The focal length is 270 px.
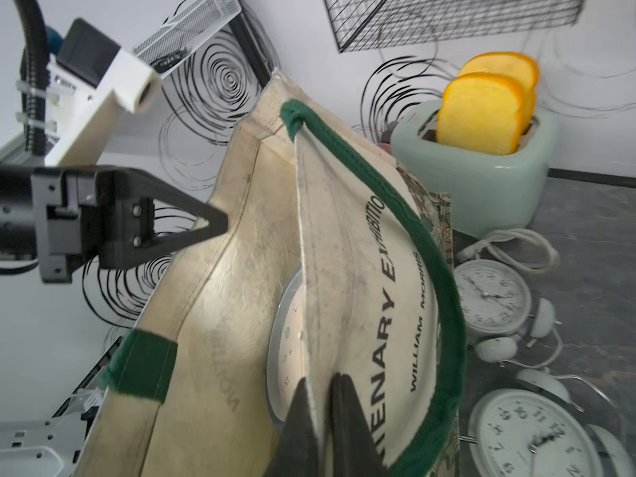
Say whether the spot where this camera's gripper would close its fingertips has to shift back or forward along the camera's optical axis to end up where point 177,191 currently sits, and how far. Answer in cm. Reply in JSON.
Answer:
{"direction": "forward", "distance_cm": 11.1}

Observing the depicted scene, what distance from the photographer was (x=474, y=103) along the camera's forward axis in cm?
34.8

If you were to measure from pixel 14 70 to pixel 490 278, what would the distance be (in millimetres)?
818

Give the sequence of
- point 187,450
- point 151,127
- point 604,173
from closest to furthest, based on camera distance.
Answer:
point 187,450, point 604,173, point 151,127

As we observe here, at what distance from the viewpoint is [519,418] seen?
0.962 feet

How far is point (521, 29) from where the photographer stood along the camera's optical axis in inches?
15.76

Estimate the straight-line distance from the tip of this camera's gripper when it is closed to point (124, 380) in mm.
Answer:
177

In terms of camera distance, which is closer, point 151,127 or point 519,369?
point 519,369

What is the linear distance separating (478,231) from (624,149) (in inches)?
10.30

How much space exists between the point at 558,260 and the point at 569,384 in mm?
167

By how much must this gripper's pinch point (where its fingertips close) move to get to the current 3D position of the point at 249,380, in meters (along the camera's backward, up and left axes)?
(-0.169, -0.080, 0.069)

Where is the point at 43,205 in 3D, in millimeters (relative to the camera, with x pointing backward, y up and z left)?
(-152, 17, 154)

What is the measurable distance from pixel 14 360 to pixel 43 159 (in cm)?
63.4

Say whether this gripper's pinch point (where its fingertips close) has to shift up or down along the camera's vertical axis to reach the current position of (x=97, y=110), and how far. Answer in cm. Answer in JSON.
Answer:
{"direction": "up", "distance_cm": 12.6}

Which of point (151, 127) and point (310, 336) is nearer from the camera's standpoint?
point (310, 336)

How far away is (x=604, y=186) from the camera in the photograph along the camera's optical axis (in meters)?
0.431

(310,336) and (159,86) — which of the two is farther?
(159,86)

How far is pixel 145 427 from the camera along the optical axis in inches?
7.89

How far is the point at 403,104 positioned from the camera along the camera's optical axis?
611 millimetres

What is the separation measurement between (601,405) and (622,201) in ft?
0.983

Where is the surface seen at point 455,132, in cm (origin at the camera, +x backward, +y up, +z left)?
(-38.7, 14.5, -20.2)

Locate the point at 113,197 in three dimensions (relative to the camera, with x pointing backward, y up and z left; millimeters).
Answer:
(-182, 26, 138)

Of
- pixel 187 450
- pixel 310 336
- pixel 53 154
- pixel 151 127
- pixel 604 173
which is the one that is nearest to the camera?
pixel 310 336

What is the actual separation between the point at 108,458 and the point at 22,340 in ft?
1.934

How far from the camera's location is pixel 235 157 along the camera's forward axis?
27.2 centimetres

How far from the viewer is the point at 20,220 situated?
167 millimetres

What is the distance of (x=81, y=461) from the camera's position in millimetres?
172
